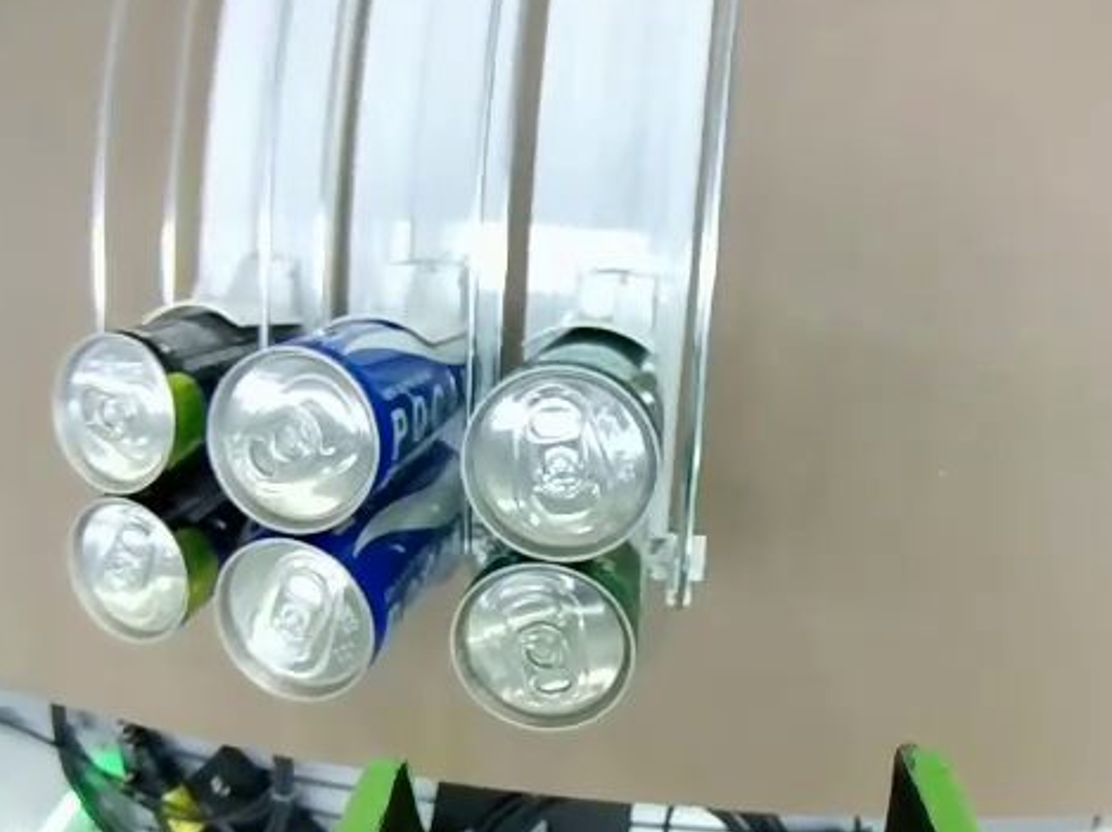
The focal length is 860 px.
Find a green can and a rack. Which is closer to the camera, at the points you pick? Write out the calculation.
Green can: at (544, 631), depth ≈ 22.8 cm
Rack: at (465, 129), depth ≈ 31.6 cm
Comparison: 22.8 < 31.6
Closer: green can
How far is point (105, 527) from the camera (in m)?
0.240
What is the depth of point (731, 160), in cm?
32.4
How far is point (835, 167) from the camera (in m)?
0.325
